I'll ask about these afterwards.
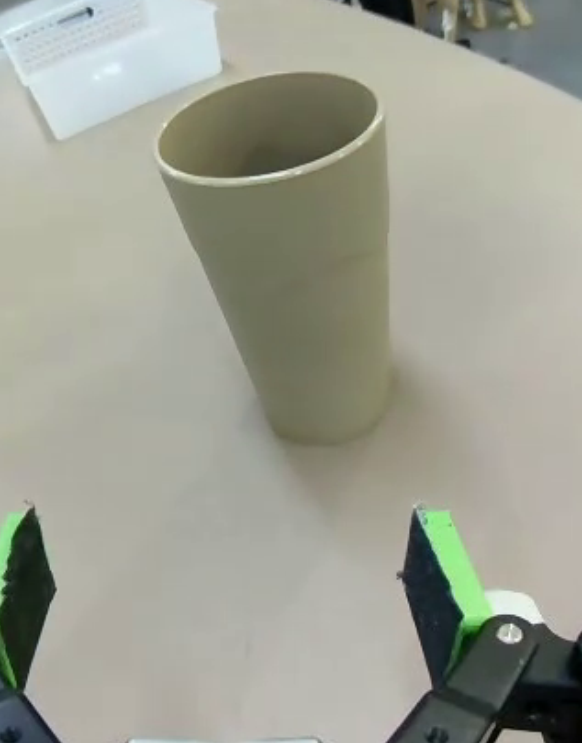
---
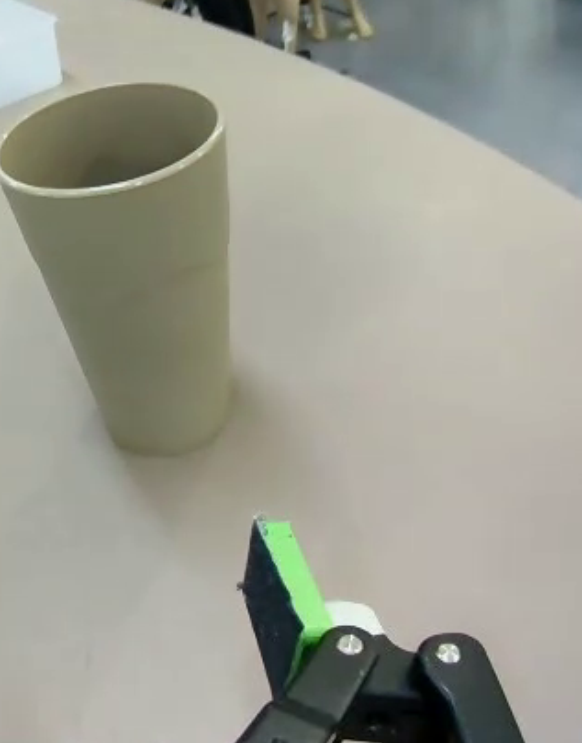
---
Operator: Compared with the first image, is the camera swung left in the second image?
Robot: no
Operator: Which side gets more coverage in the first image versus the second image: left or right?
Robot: left
